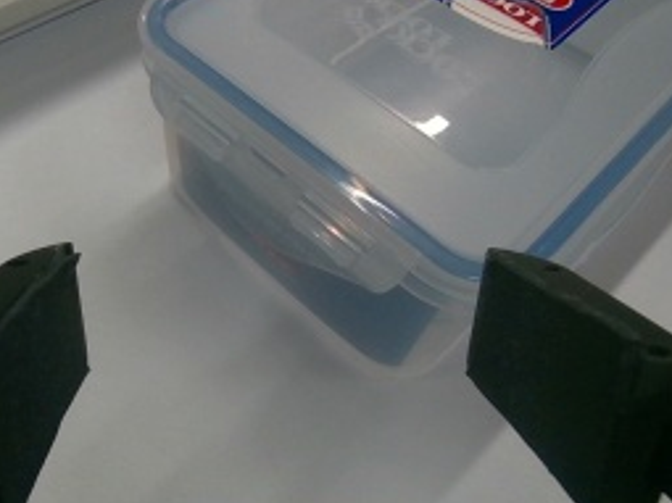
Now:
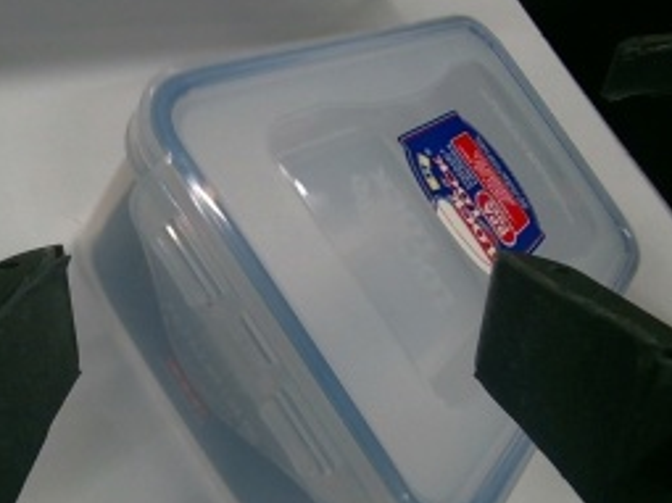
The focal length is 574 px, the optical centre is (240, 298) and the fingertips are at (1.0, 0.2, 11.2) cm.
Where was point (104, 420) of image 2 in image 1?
[215, 302]
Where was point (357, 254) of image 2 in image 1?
[352, 62]
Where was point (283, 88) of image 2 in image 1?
out of view
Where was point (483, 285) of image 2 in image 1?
[524, 54]
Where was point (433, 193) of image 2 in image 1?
out of view
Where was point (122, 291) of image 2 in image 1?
[203, 195]
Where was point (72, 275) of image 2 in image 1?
[174, 207]
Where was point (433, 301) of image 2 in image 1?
[454, 84]
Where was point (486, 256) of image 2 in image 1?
[524, 27]
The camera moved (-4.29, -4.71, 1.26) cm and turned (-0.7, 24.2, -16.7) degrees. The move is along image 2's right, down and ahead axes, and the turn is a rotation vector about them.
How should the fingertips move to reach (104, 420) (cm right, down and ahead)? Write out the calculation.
Same point in image 1: (215, 302)
Lens distortion: small
Without the rotation = (215, 302) rotated by (0.7, -24.2, 16.7) degrees = (-44, 248)
Shift in y = 248 - 420 = -172 px
Pixels from centre = 248 - 298 = -50 px
Depth = (focal length * move down - pixels from centre * move ahead) / shift = (574 * (-4.71) - (-50) * 1.26) / (-172) = (-2703.54 - (-63)) / (-172) = -2640.54 / (-172) = 15.4 cm
Right of the camera = (x - centre x) * depth / focal length = (104 - 240) * 15.4 / 574 = -3.6 cm
Down from the camera = (y - centre y) * depth / focal length = (420 - 298) * 15.4 / 574 = 3.3 cm
Offset = (right, down, depth) - fingertips = (-3.6, 3.3, 15.4) - (1.0, 0.2, 11.2) = (-4.6, 3.1, 4.2) cm
Would closing now pinch that exact spot? no
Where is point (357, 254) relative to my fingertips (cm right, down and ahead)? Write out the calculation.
Same point in image 1: (352, 62)
Lens distortion: small
Without the rotation = (352, 62) rotated by (0.7, -24.2, 16.7) degrees = (174, 64)
Shift in y = 64 - 254 = -190 px
Pixels from centre = 64 - 298 = -234 px
Depth = (focal length * move down - pixels from centre * move ahead) / shift = (574 * (-4.71) - (-234) * 1.26) / (-190) = (-2703.54 - (-294.84)) / (-190) = -2408.7 / (-190) = 12.7 cm
Right of the camera = (x - centre x) * depth / focal length = (357 - 240) * 12.7 / 574 = 2.6 cm
Down from the camera = (y - centre y) * depth / focal length = (254 - 298) * 12.7 / 574 = -1.0 cm
Offset = (right, down, depth) - fingertips = (2.6, -1.0, 12.7) - (1.0, 0.2, 11.2) = (1.6, -1.2, 1.5) cm
Would closing now pinch that exact spot? no
